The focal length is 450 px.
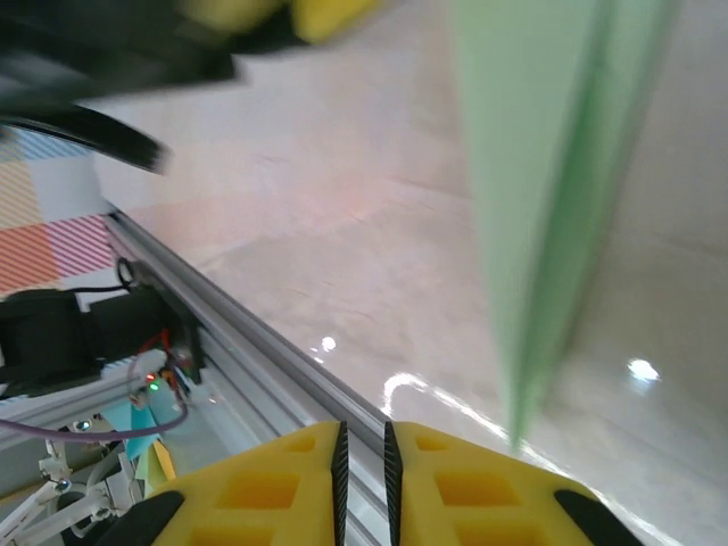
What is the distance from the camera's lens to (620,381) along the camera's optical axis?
99 millimetres

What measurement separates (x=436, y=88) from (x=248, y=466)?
0.101 metres

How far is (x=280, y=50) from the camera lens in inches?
4.01

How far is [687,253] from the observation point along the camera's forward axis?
3.23 inches

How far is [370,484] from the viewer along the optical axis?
0.651 ft

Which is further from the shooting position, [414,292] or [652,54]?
[414,292]

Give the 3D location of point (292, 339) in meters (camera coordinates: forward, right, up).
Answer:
(0.233, -0.034, -0.034)

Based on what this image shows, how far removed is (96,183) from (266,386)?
1.766 ft

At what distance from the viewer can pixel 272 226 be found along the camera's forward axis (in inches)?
8.56

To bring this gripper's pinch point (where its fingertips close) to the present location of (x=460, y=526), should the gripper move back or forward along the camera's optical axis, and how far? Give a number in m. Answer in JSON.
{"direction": "back", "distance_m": 0.037}

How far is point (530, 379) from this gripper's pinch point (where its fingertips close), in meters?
0.051

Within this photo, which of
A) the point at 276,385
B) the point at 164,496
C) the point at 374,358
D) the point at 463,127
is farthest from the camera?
the point at 276,385

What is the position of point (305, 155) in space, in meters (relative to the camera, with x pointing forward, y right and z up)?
(0.177, -0.021, 0.047)

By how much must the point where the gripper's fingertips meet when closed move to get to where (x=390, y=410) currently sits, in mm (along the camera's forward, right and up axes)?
(81, 11, -18)

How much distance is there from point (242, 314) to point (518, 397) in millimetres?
206

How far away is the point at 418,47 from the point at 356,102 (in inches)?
1.22

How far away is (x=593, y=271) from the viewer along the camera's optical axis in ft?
0.319

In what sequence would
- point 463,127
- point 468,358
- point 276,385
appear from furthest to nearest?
point 276,385 → point 468,358 → point 463,127

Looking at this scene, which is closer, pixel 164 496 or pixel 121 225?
pixel 164 496

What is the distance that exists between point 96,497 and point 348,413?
131.6 cm

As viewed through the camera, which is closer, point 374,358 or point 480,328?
point 480,328

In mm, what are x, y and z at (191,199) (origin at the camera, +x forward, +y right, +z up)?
(306, -115, 52)

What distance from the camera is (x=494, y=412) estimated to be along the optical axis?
0.132 meters

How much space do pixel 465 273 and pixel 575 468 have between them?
0.189 ft

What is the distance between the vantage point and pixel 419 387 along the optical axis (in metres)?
0.157

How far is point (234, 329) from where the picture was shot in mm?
322

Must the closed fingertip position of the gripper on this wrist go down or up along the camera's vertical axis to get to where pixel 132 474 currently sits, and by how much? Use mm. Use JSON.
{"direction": "down", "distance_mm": 488}
